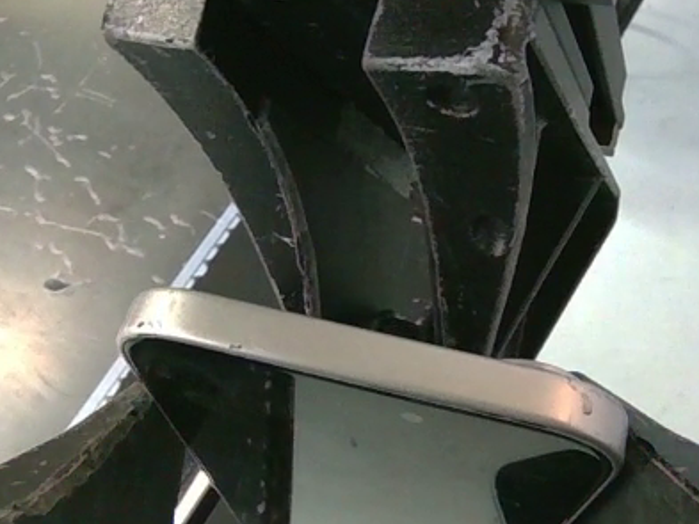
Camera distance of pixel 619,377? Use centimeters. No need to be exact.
Pixel 619,377 sits about 37cm away.
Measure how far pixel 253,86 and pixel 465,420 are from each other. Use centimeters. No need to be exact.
Best guess: 7cm.
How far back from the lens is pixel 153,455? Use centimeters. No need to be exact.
Around 12cm.
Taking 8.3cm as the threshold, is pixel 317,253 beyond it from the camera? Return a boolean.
true
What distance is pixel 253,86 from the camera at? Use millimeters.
Pixel 253,86 sits about 133mm away.
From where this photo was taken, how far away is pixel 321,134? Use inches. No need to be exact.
Roughly 6in.
